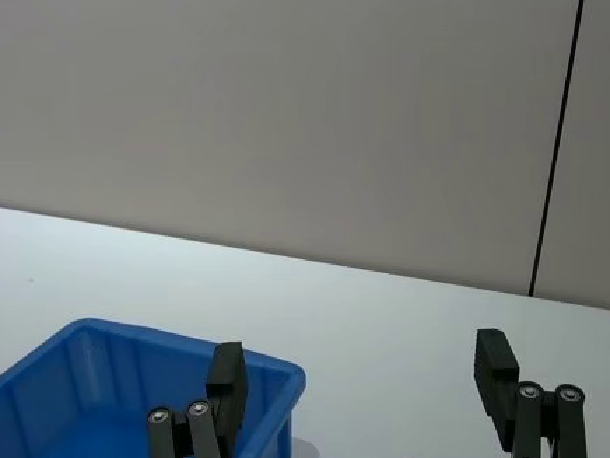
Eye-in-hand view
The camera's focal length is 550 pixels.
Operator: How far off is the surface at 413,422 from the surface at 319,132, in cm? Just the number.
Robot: 30.1
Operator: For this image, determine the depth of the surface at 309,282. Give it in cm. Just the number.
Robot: 58.6
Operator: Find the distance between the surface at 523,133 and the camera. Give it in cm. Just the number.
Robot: 49.6
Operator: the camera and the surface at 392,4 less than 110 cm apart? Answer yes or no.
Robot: yes
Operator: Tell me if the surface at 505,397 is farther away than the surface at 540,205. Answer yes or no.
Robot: no
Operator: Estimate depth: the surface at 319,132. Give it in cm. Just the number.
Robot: 57.1
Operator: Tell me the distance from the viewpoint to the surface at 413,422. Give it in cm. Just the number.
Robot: 40.7
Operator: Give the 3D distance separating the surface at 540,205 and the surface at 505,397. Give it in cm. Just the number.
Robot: 41.5
